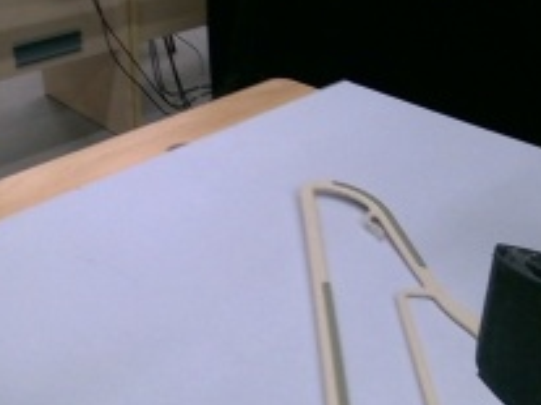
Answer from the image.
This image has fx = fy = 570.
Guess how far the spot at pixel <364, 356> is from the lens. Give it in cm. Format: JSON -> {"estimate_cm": 36.1}
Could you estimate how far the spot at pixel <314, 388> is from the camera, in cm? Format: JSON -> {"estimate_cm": 33.5}
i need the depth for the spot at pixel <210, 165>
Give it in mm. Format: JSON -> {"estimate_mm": 545}
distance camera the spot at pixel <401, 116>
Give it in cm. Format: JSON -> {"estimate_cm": 66.7}
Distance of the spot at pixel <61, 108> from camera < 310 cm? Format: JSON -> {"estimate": true}
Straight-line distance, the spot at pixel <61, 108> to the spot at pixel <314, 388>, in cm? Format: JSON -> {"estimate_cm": 192.8}
